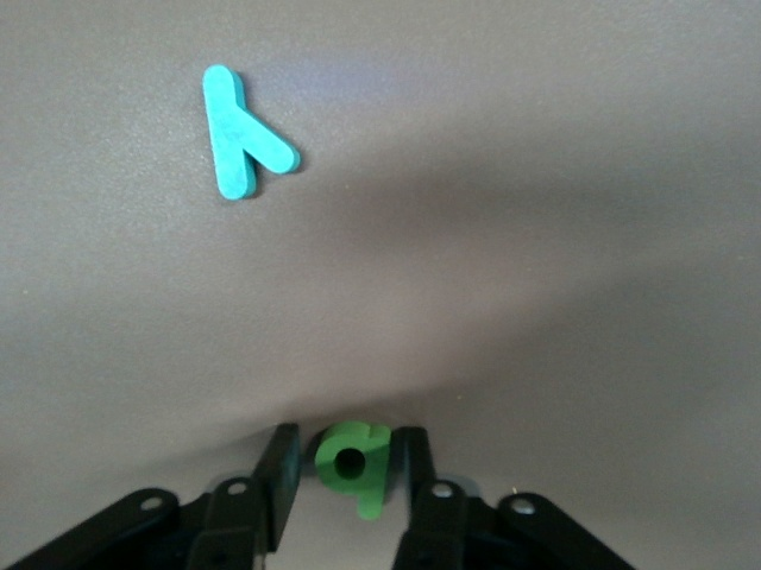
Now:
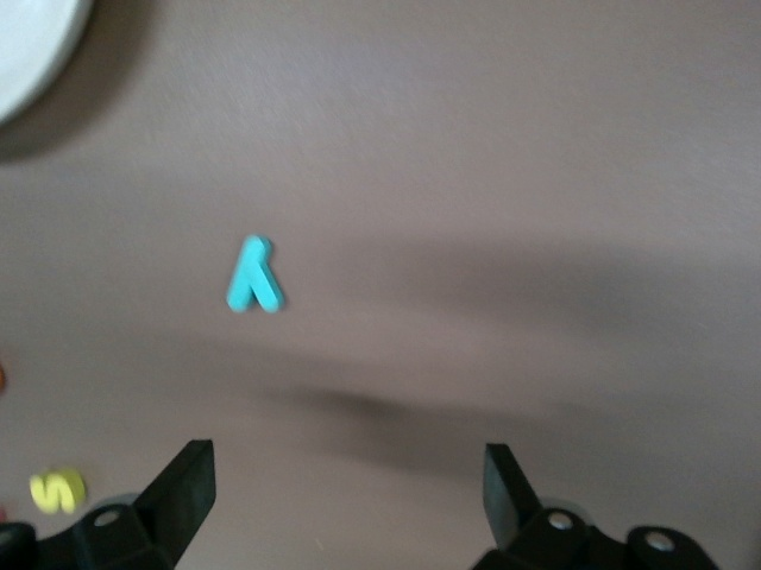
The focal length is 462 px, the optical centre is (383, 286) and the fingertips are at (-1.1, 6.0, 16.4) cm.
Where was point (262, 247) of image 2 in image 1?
[231, 82]
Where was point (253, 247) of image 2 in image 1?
[220, 86]
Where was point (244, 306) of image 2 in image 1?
[246, 185]
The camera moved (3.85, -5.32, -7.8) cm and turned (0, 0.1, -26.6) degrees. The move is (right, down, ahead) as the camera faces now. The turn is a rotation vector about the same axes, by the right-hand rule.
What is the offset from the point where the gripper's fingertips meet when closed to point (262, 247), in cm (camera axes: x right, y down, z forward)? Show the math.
Match in image 1: (231, 82)
Lens distortion: small
Corrected for the turn = (231, 82) rotated by (0, -0.1, 26.6) degrees = (338, 35)
Shift in y = 35 - 247 = -212 px
Pixels from centre = 35 - 286 = -251 px
Depth = (focal length × move down - pixels from centre × move ahead) / shift = (462 × (-5.32) - (-251) × (-7.8)) / (-212) = (-2457.84 - 1957.8) / (-212) = -4415.64 / (-212) = 20.8 cm
Right of the camera = (x - centre x) × depth / focal length = (262 - 383) × 20.8 / 462 = -5.4 cm
Down from the camera = (y - centre y) × depth / focal length = (247 - 286) × 20.8 / 462 = -1.8 cm
From the fingertips = (right, down, depth) - fingertips = (-5.4, -1.8, 20.8) - (-1.1, 6.0, 16.4) = (-4.3, -7.8, 4.4) cm
Would closing now pinch that exact spot? no
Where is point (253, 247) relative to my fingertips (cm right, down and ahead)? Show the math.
Match in image 1: (220, 86)
Lens distortion: small
Corrected for the turn = (220, 86) rotated by (0, -0.1, 26.6) degrees = (326, 34)
Shift in y = 34 - 247 = -213 px
Pixels from centre = 34 - 286 = -252 px
Depth = (focal length × move down - pixels from centre × move ahead) / shift = (462 × (-5.32) - (-252) × (-7.8)) / (-213) = (-2457.84 - 1965.6) / (-213) = -4423.44 / (-213) = 20.8 cm
Right of the camera = (x - centre x) × depth / focal length = (253 - 383) × 20.8 / 462 = -5.9 cm
Down from the camera = (y - centre y) × depth / focal length = (247 - 286) × 20.8 / 462 = -1.8 cm
From the fingertips = (right, down, depth) - fingertips = (-5.9, -1.8, 20.8) - (-1.1, 6.0, 16.4) = (-4.8, -7.8, 4.4) cm
Would closing now pinch that exact spot? no
